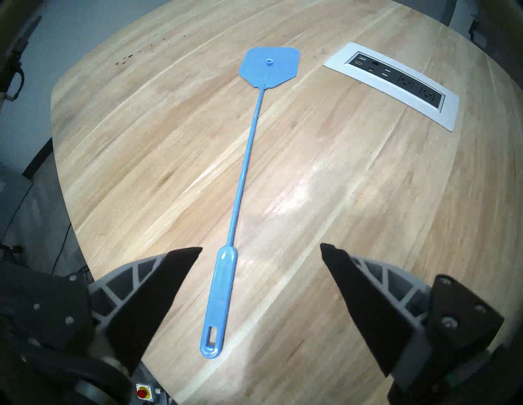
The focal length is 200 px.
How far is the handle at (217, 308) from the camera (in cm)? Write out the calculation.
Actual span ≈ 11.7 cm
Endpoints: (209, 358), (228, 246)
Span in the image = √((228 − 209)² + (358 − 246)²) = 114 px
Distance = focal length × actual span ÷ span in the image = 200 × 11.7 ÷ 114 = 20.5 cm
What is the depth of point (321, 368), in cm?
16.6
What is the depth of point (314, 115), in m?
0.288
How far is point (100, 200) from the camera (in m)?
0.268
